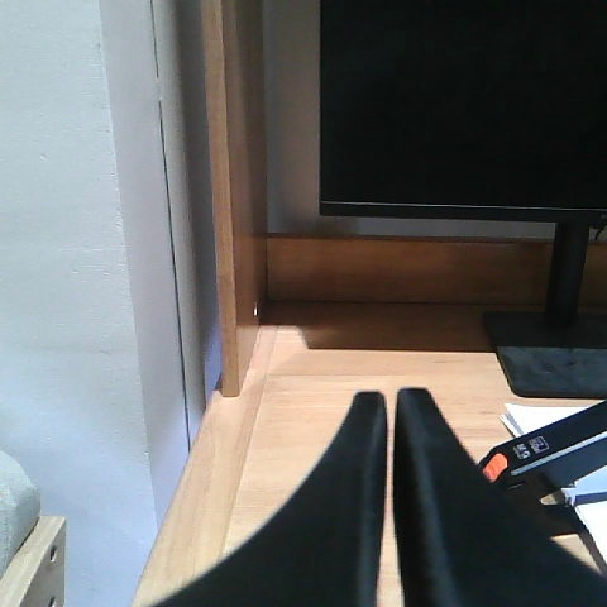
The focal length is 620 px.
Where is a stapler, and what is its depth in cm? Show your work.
Position in the image: (597, 454)
Endpoints: (570, 415), (605, 498)
Size in pixels = √((605 - 570)² + (498 - 415)²) = 90 px
Physical size ≈ 6.2 cm
Distance = focal length · physical size / size in pixels = 620 · 6.2 / 90 = 42.7 cm
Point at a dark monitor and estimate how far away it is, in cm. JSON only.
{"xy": [577, 114], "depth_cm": 54.1}
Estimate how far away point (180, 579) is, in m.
0.355
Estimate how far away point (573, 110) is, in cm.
54.0
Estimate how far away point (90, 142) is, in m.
0.467
